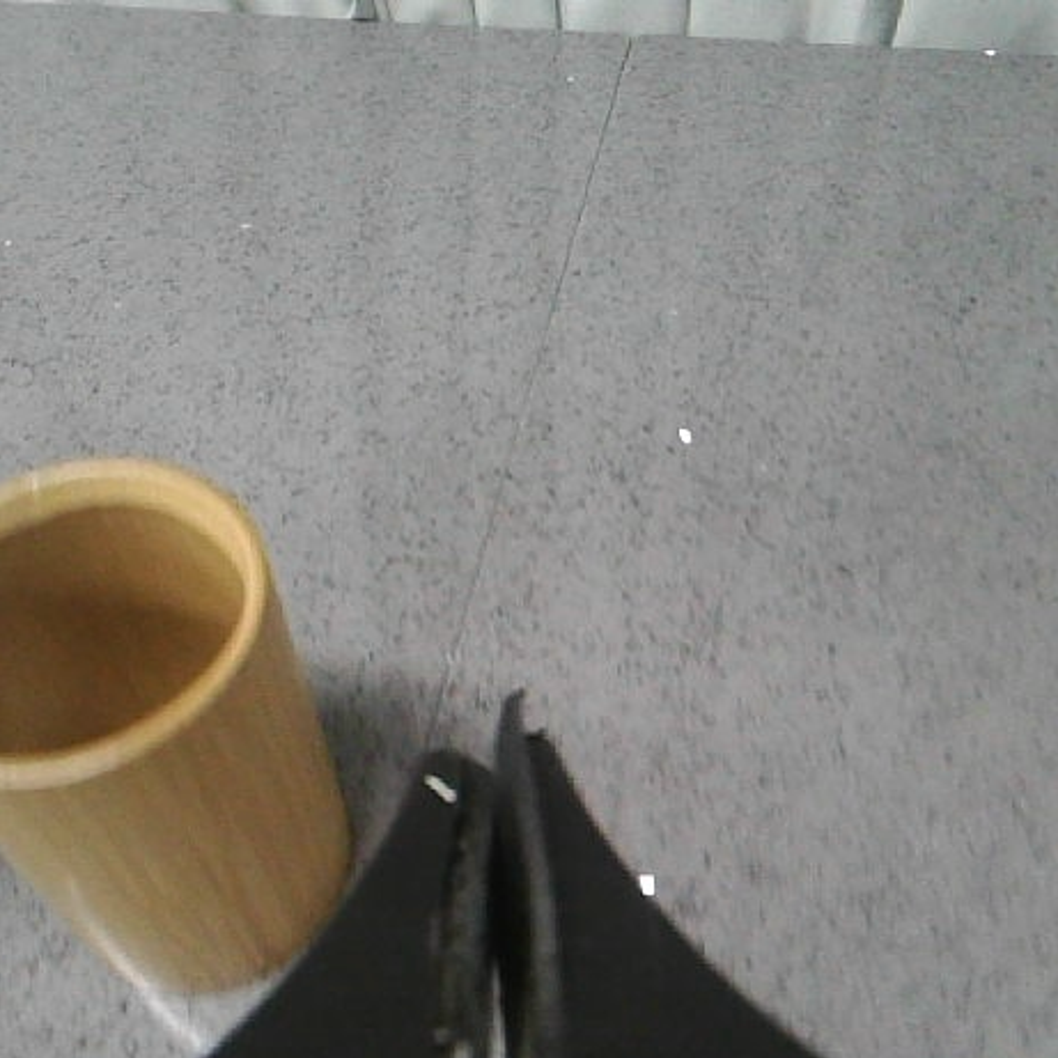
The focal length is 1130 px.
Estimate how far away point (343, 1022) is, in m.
0.069
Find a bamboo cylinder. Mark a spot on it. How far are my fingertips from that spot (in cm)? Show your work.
Where the fingertips would meet: pixel (496, 834), depth: about 11.7 cm
Bamboo cylinder: pixel (79, 659), depth: about 29.0 cm
Ahead = object depth - fingertip depth = 29.0 - 11.7 = 17.3 cm
Right of the fingertips: about -10.2 cm
Down from the fingertips: about 0.3 cm
Total distance = sqrt(ahead^2 + right^2 + down^2) = sqrt(17.3^2 + (-10.2)^2 + 0.3^2) = 20.1 cm
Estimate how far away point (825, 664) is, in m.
0.364
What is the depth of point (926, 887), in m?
0.316
